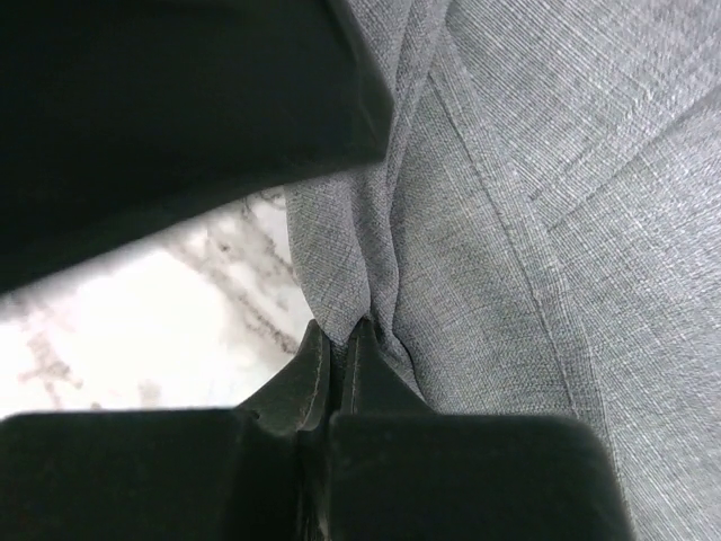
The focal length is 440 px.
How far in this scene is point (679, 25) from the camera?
0.12 meters

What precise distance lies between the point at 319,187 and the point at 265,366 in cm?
8.5

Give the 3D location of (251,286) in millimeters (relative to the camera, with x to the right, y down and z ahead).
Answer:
(-43, 5, 170)

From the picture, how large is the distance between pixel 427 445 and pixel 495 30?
0.13m

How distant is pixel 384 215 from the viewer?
0.13m

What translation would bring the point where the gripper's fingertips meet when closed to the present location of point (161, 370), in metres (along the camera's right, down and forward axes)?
(-0.081, 0.022, 0.041)

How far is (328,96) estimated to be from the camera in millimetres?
65

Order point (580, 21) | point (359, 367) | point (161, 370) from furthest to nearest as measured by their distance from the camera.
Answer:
point (161, 370), point (580, 21), point (359, 367)

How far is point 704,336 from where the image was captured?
12.8cm

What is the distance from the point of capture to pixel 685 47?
0.12 m

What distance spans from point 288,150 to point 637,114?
0.11m

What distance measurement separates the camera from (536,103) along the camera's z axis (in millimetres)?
131

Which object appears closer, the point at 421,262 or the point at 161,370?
the point at 421,262

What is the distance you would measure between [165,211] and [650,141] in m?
0.13

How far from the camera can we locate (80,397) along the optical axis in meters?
0.21

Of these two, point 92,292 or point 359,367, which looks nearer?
point 359,367

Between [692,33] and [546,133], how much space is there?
0.138ft

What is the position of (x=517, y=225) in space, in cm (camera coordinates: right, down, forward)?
(4.7, -1.4, 13.5)

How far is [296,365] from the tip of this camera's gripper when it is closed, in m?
0.05

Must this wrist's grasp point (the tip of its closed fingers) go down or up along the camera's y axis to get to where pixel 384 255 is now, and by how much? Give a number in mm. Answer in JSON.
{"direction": "up", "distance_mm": 25}

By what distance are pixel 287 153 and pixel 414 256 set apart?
0.09 meters

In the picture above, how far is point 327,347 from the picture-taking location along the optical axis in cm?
11.7

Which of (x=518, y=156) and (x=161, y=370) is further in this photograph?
(x=161, y=370)

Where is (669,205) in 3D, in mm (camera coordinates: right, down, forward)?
(88, -19, 126)

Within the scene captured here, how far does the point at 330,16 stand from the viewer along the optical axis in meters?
0.06

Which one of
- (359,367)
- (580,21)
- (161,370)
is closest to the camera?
(359,367)

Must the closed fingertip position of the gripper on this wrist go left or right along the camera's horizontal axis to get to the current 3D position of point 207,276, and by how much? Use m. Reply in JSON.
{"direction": "left", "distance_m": 0.055}
